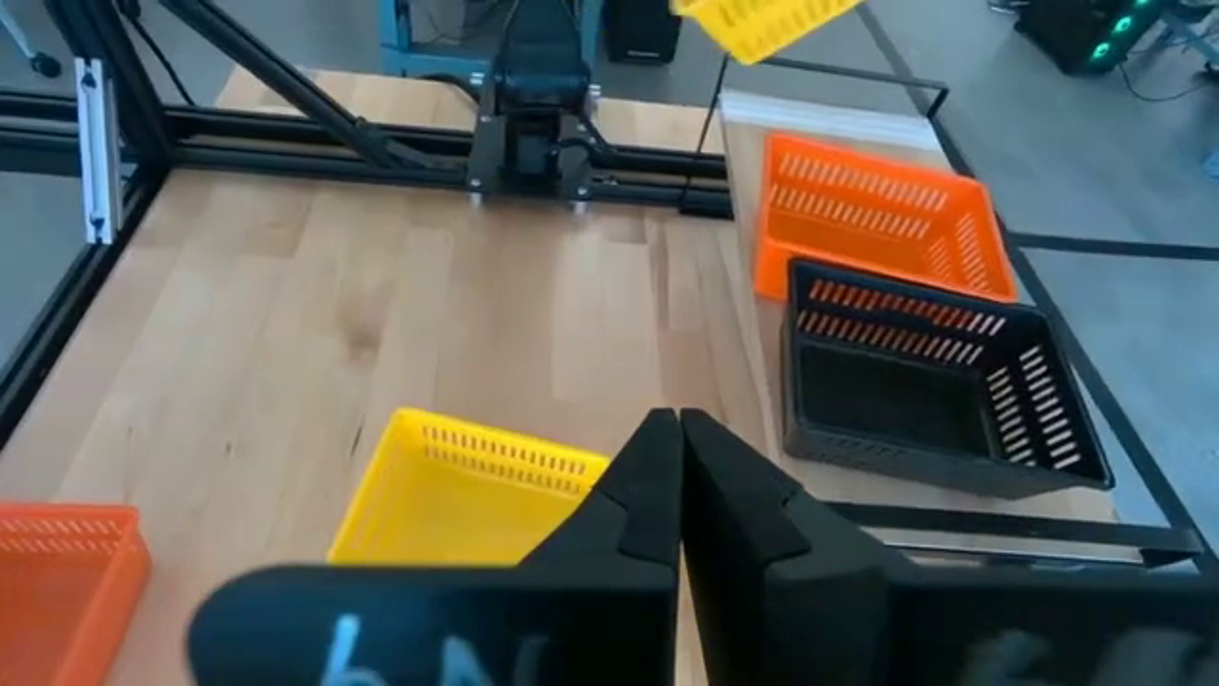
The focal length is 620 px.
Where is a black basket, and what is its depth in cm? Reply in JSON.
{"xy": [928, 380], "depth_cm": 36.6}
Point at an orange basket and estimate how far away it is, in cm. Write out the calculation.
Location: (879, 216)
Edges: (761, 217), (993, 219)
Apparent size = sqrt((993 - 761)**2 + (219 - 217)**2) = 232 px
True size ~ 15.0 cm
Depth = focal length * true size / apparent size = 620 * 15.0 / 232 = 40.1 cm
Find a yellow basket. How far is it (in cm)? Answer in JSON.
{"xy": [471, 488], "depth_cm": 44.9}
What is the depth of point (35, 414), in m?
0.444
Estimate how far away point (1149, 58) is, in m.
3.363
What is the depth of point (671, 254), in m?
0.639
